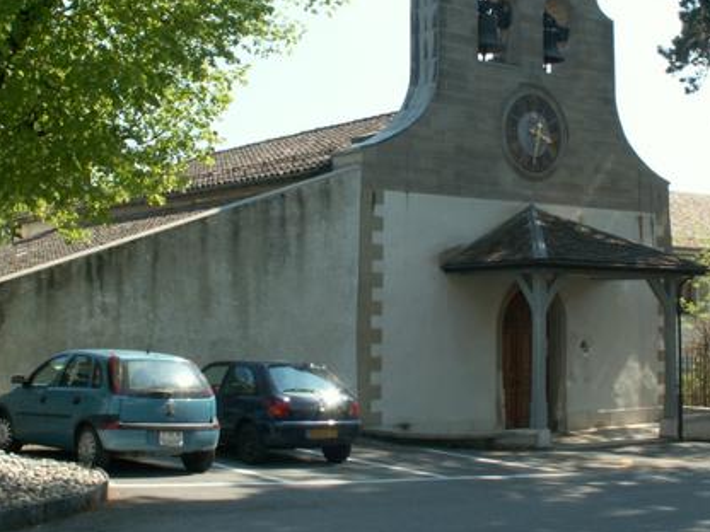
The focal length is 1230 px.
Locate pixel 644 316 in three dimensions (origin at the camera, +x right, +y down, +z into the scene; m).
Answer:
(6.34, 1.10, 26.75)

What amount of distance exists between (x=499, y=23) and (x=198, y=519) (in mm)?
15660

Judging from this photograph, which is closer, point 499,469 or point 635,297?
point 499,469

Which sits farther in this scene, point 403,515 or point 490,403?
point 490,403

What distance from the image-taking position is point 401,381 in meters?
22.9

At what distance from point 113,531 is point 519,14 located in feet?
55.1

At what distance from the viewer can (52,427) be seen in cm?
1569

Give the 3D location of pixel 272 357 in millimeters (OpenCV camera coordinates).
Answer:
(-1425, 1572, 21301)

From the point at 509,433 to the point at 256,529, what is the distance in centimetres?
1147

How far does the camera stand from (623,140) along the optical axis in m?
26.6

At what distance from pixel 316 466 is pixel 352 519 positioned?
5547mm

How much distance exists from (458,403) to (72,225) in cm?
963

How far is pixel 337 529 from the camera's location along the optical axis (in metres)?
11.1

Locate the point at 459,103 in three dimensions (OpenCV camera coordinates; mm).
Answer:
(2049, -3181, 23768)

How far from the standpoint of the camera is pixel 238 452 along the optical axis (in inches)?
688

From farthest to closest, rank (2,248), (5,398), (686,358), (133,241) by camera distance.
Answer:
1. (2,248)
2. (686,358)
3. (133,241)
4. (5,398)

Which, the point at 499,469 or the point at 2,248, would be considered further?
the point at 2,248

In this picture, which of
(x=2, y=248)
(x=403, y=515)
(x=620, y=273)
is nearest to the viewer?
(x=403, y=515)

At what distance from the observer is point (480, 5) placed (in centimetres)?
2447

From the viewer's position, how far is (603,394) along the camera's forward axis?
2597 cm

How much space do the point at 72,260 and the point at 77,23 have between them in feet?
21.7

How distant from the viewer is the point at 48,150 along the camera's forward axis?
13.5 meters

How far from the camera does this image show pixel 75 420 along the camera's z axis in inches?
597
